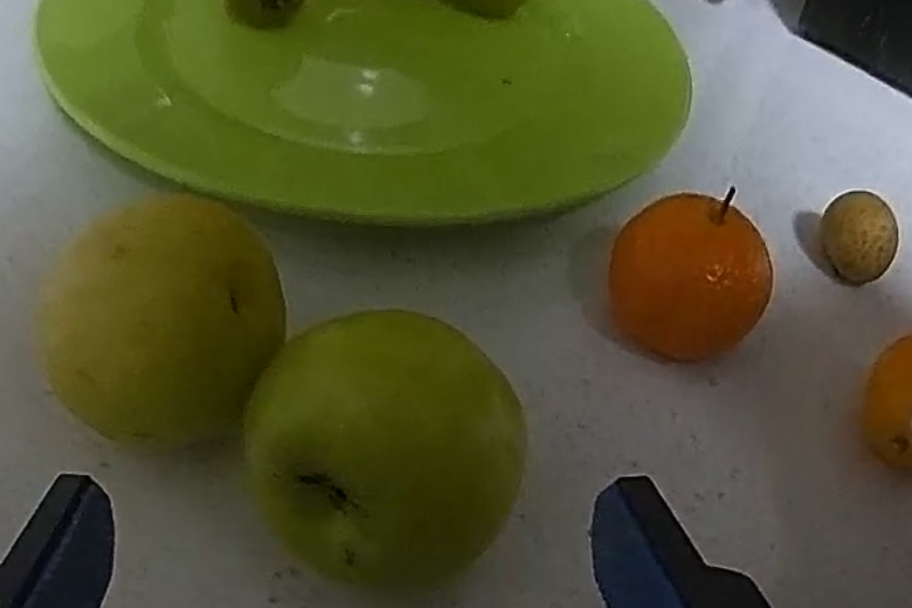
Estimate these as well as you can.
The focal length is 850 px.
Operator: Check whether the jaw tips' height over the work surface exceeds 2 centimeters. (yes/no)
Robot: Yes
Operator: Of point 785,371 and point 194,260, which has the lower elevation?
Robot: It's point 785,371.
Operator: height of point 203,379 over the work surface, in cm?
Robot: Its height is 3 centimeters.
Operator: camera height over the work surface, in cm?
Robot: The camera is at 15 centimeters.
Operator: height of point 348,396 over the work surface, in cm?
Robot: It's 4 centimeters up.
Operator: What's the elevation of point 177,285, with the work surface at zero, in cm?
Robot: Its height is 4 centimeters.
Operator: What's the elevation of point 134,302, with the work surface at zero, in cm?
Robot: Its height is 4 centimeters.
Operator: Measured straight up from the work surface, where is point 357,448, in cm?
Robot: It's 4 centimeters up.
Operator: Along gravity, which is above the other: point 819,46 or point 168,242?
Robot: Point 168,242 is higher.
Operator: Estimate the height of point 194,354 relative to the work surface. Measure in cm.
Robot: Its height is 4 centimeters.
